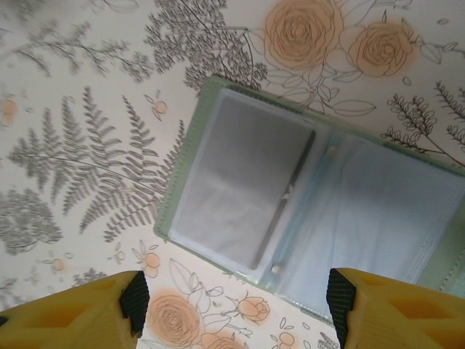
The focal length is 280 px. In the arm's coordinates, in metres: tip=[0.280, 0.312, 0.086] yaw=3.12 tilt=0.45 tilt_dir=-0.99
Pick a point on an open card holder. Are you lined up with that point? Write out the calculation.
Open card holder: pixel (290, 196)
Going straight down, the gripper lands at: (268, 229)
Error right in the image ≈ 0.012 m
Error up in the image ≈ 0.018 m
Image right, in the arm's axes = (cos(yaw), sin(yaw)) = (cos(3.12), sin(3.12)) = (-1.000, 0.022)
Image up, in the arm's axes = (-sin(yaw), cos(yaw)) = (-0.022, -1.000)
Move = error right * image right + error up * image up = 0.012 * (-1.000, 0.022) + 0.018 * (-0.022, -1.000) = (-0.012, -0.018) m
New position = tip + move = (0.280, 0.312) + (-0.012, -0.018) = (0.268, 0.294) m
Length of the move = sqrt((-0.012)^2 + (-0.018)^2) = 0.022 m
Lined up (within 0.02 m)? 0.022 >= 0.02, so no
